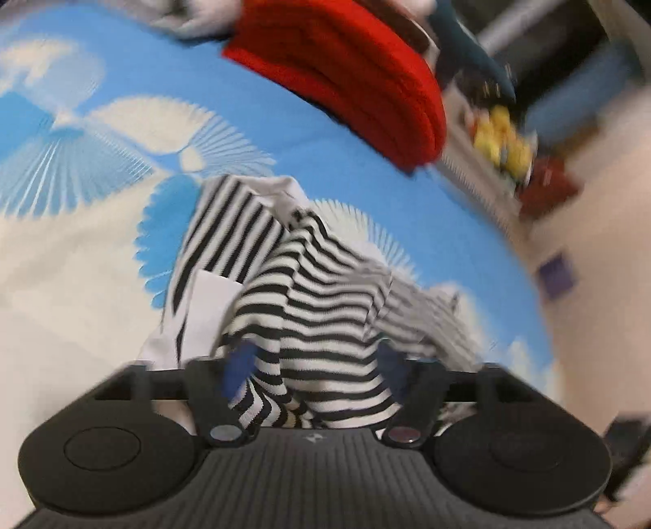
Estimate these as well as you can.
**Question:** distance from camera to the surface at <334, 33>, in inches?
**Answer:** I'd say 18.3 inches.

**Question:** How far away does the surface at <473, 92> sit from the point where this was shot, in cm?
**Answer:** Close to 162.7 centimetres.

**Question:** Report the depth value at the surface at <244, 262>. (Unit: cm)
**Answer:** The depth is 26.9 centimetres.

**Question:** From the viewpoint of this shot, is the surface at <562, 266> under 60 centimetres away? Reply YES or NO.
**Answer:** NO.

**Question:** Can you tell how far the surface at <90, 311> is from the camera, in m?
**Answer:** Looks like 0.179 metres.

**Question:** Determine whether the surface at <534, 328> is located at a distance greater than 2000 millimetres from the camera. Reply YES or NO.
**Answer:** NO.

